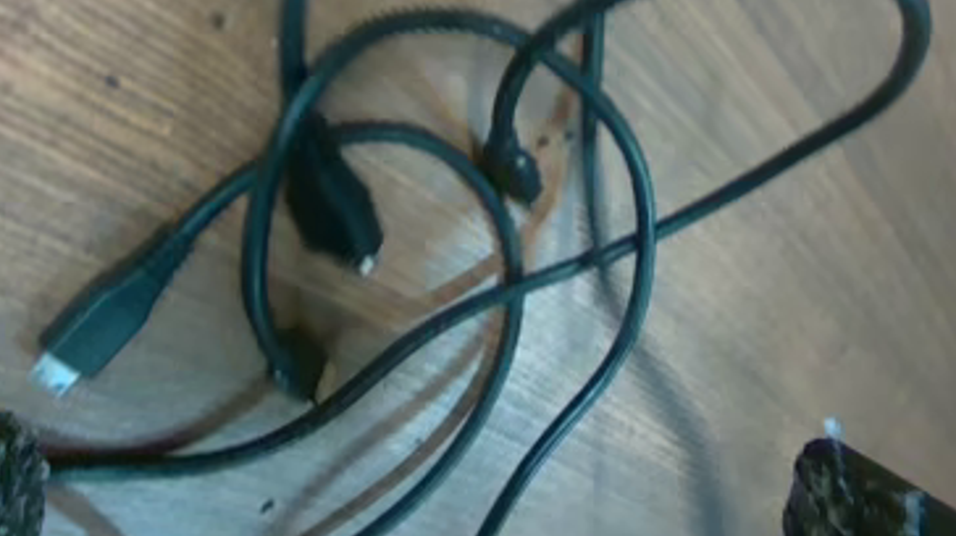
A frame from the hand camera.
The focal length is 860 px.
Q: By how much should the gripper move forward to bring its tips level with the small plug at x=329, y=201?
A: 12.2 centimeters
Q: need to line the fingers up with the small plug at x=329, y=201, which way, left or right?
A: left
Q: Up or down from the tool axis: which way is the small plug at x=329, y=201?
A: down
